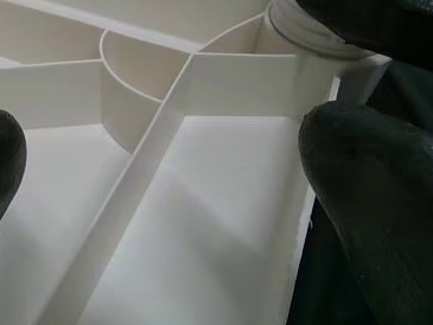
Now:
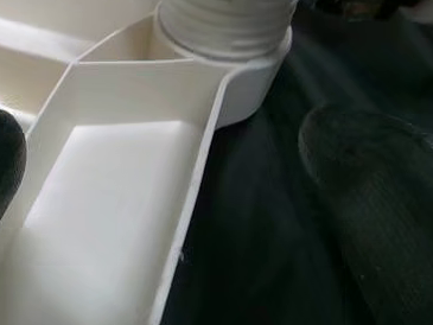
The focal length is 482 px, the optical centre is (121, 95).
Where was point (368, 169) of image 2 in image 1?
on the gripper
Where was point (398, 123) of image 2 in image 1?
on the gripper
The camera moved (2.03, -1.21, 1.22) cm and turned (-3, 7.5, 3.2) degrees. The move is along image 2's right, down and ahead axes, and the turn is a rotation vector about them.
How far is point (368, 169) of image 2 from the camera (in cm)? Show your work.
Match in image 1: it moves with the camera, so can't triangulate
Depth by eye: about 7.9 cm
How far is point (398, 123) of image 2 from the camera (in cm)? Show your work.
Match in image 1: it moves with the camera, so can't triangulate
Depth by eye: about 8.2 cm
